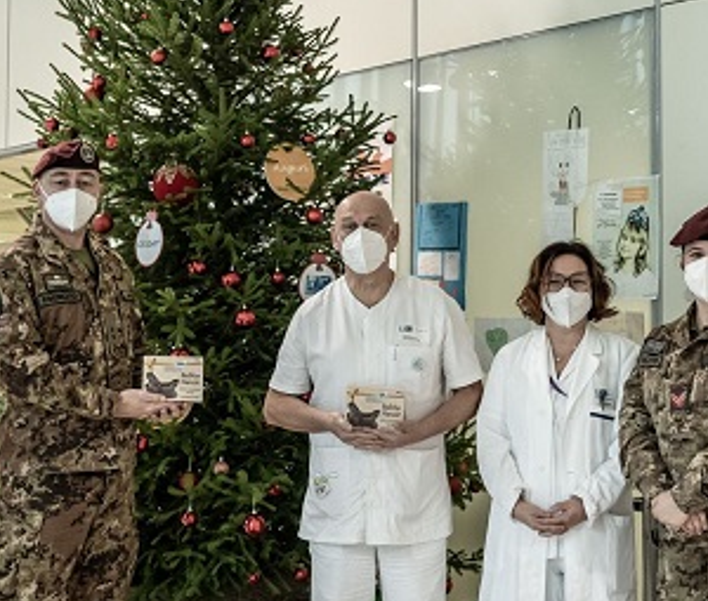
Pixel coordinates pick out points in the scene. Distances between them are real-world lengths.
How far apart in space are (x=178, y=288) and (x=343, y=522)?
979mm

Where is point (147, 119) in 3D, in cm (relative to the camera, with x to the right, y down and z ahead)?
(-67, -59, 389)

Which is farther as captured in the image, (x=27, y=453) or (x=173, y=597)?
(x=173, y=597)

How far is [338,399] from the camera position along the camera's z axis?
11.3 ft

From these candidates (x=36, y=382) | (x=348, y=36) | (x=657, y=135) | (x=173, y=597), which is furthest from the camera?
(x=348, y=36)

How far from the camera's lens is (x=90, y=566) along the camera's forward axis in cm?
317

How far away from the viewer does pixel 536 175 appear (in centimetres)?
479

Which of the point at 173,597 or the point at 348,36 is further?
the point at 348,36

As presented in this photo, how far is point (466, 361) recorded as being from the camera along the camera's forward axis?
352 cm

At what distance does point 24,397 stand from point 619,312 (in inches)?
92.0

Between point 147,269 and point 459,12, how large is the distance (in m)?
2.01

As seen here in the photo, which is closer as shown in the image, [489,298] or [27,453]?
[27,453]

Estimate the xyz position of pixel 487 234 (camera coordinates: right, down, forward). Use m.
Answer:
(0.55, -0.27, 4.98)

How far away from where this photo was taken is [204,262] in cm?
381

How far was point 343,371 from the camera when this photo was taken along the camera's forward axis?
3.46 meters

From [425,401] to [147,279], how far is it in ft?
3.33

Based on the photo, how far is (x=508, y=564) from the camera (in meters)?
3.37

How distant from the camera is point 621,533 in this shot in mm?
3328

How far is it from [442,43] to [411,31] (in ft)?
0.67

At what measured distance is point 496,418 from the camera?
3.47 m

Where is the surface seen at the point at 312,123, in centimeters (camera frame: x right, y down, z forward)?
(-14, -60, 408)

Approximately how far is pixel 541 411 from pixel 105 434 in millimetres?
1196

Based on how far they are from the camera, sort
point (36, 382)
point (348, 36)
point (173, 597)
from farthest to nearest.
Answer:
point (348, 36) > point (173, 597) > point (36, 382)
